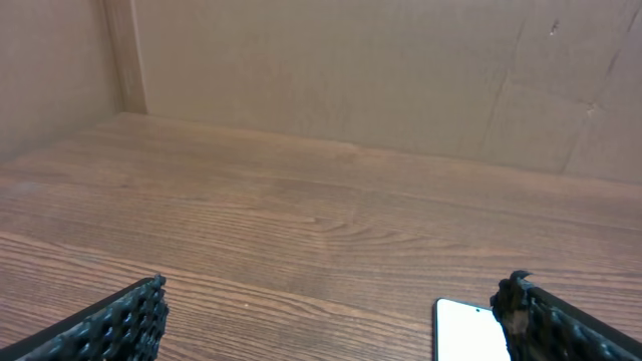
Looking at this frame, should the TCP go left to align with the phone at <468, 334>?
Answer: no
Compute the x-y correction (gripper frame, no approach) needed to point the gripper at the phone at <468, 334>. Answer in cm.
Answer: right by 13 cm, down by 17 cm
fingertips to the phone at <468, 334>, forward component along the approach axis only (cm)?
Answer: 12 cm
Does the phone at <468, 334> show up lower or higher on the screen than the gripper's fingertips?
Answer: lower
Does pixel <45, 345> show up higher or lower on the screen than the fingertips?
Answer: lower
